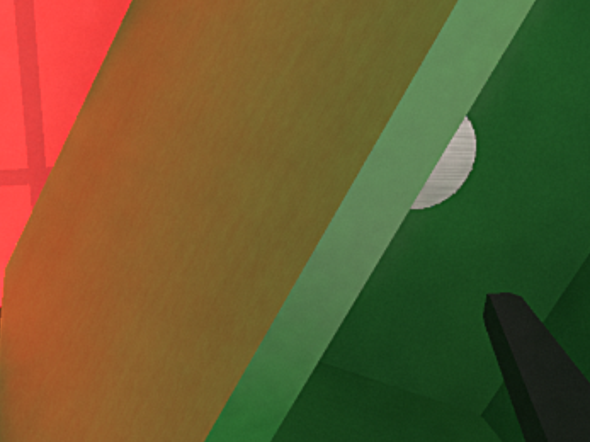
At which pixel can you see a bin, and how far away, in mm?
(325,135), 42 mm

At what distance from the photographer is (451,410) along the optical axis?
154mm

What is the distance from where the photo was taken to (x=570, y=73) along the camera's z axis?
133 mm

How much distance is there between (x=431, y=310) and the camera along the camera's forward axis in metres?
0.145

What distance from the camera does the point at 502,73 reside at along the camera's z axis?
12.9 centimetres

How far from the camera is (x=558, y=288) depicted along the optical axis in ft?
0.500

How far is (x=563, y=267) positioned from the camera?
0.151m

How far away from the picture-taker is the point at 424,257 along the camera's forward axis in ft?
0.459
